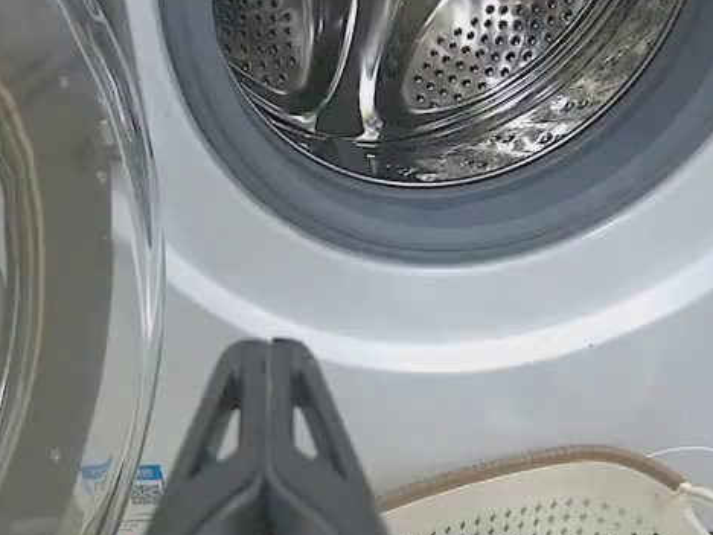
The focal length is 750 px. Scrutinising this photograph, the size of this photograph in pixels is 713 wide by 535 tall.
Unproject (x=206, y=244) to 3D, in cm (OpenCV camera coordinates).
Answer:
(-10.0, -1.5, 49.0)

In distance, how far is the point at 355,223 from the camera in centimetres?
49.3

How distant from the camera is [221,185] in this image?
468mm

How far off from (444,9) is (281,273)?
41.8cm

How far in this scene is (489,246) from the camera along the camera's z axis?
506mm

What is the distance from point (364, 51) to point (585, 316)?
0.408 metres

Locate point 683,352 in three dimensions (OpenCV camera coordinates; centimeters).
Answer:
(22.8, 6.1, 54.2)

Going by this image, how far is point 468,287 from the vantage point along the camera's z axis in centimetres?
52.1

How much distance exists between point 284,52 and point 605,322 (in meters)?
0.457

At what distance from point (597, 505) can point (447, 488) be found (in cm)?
12.7

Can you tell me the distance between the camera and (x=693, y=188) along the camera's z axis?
491 mm

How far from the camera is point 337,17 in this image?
78.9 centimetres

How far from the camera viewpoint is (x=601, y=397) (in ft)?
1.843

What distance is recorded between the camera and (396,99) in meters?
0.846

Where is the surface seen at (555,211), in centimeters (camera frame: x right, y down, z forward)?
(12.6, -3.5, 49.5)

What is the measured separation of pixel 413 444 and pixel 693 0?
0.351m

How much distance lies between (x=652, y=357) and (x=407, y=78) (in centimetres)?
42.6

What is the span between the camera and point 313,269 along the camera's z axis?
1.661ft
